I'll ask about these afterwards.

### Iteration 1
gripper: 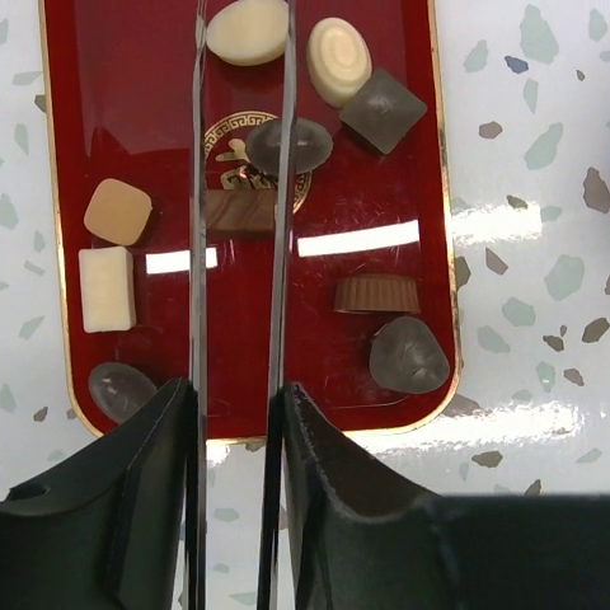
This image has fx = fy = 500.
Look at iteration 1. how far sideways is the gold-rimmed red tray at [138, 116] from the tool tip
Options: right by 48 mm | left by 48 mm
left by 48 mm

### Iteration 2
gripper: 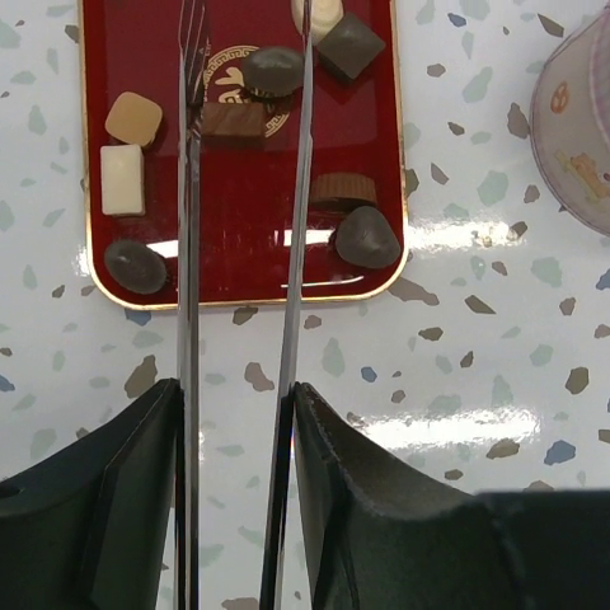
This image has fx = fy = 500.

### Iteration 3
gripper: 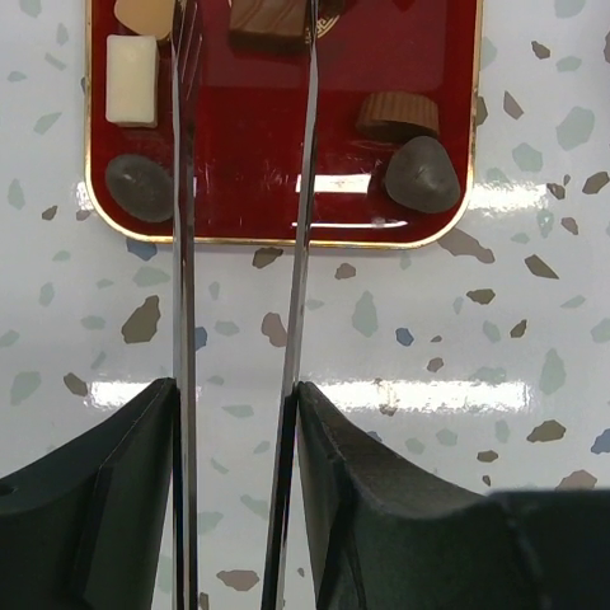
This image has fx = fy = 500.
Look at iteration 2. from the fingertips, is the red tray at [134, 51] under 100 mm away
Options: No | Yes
No
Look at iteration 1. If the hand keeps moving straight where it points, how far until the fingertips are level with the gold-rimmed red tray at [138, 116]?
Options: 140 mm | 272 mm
140 mm
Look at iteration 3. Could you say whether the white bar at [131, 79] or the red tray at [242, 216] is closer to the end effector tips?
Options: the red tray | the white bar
the red tray
